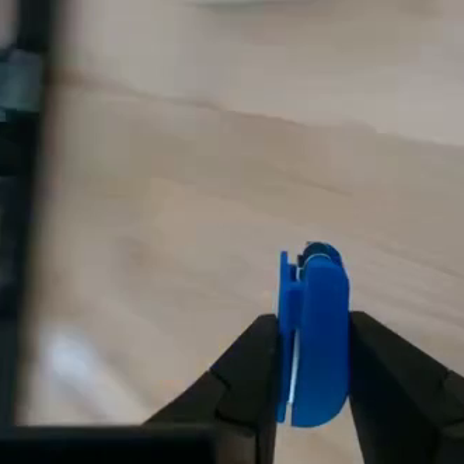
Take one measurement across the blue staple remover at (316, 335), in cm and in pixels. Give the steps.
Physical span ≈ 1.4 cm
Endpoints: (281, 335), (348, 335)
Apparent span = 348 − 281 = 67 px
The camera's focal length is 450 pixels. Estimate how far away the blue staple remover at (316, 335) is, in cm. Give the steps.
Distance from the camera = focal length × physical span / apparent span = 450 × 1.4 / 67 = 9.4 cm
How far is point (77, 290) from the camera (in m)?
0.368
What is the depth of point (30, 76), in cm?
37.7
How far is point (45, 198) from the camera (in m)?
0.403
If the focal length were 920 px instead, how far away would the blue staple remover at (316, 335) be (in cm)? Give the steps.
Distance from the camera = focal length × physical span / apparent span = 920 × 1.4 / 67 = 19.2 cm
